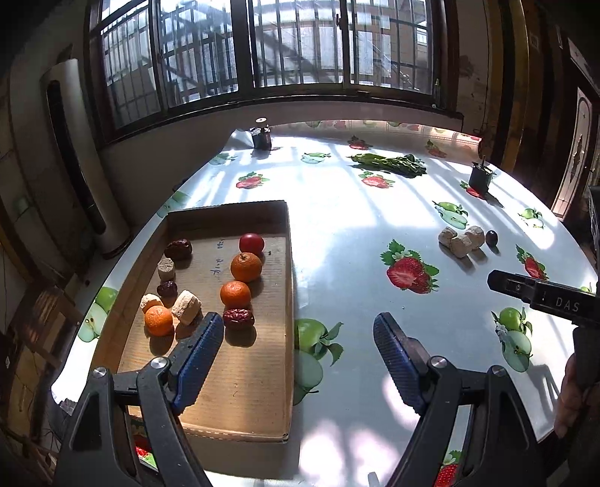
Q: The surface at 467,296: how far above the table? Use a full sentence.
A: The surface at 467,296 is 0.0 cm above the table.
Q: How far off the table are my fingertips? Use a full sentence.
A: The tool tip's height over the table is 9.0 cm.
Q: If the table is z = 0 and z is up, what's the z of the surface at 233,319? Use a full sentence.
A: Measured up from the table, the surface at 233,319 is at 2.2 cm.
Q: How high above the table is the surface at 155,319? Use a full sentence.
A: Measured up from the table, the surface at 155,319 is at 2.9 cm.
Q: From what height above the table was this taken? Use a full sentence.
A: The camera is 20.4 cm above the table.
